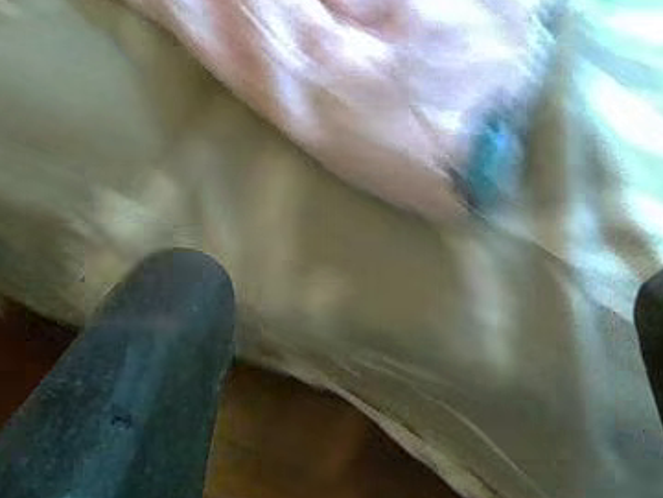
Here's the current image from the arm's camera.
3D dist pixel x=604, y=242 to pixel x=558, y=441 (inches) = 3.7
closer: pixel x=558, y=441 or pixel x=488, y=207 = pixel x=488, y=207
Distance (pixel x=380, y=10, pixel x=488, y=207) (inches) = 3.0
pixel x=604, y=242 z-depth (inches) = 9.8
